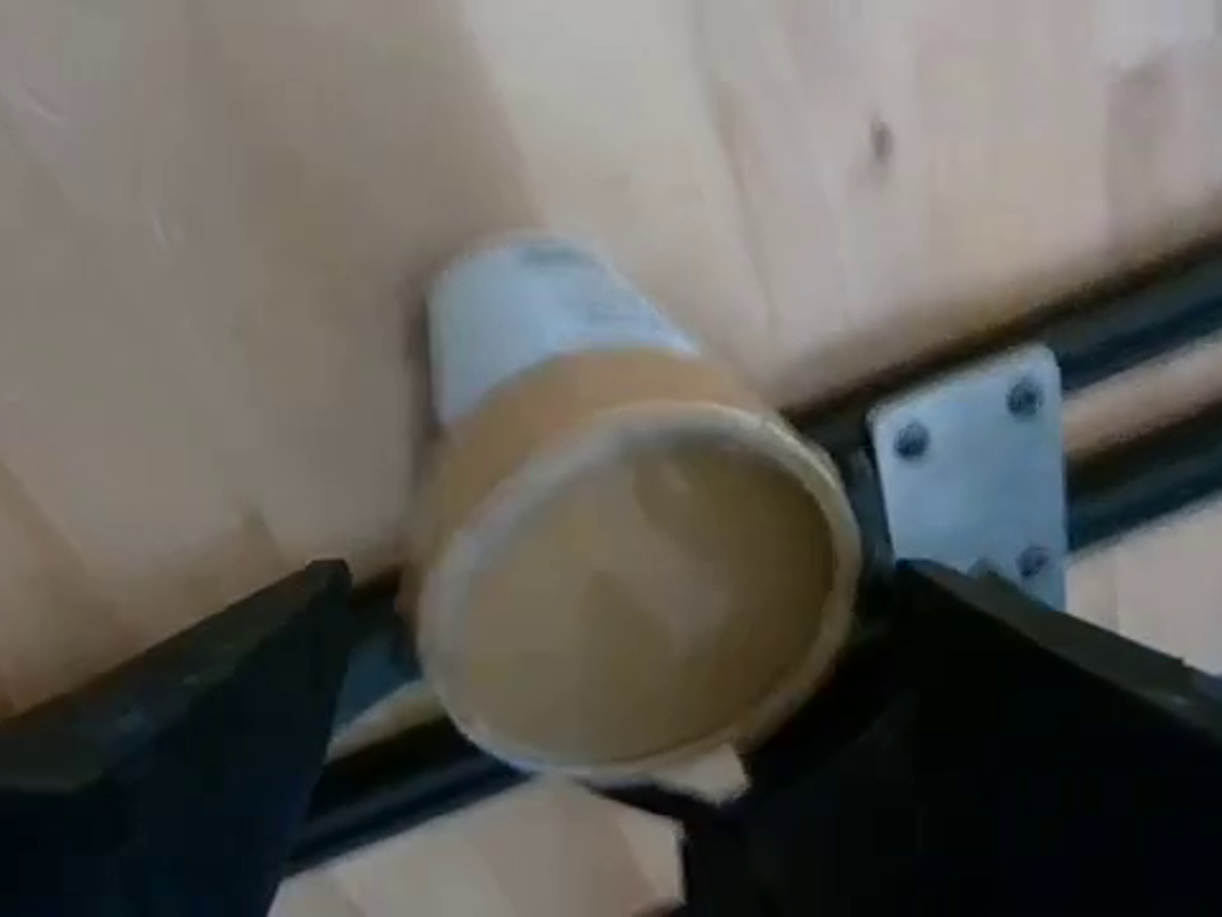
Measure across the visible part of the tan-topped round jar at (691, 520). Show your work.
Real size ≈ 5.8 cm
Edge pixels: (413, 495), (856, 536)
Size in the image = √((856 - 413)² + (536 - 495)²) = 445 px
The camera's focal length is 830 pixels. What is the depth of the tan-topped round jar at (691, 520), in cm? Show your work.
Depth = focal length × real size / size in the image = 830 × 5.8 / 445 = 10.8 cm
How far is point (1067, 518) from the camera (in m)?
0.232
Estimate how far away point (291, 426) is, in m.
0.203
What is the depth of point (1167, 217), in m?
0.219
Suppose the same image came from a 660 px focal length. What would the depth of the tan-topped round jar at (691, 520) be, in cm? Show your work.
Depth = focal length × real size / size in the image = 660 × 5.8 / 445 = 8.6 cm
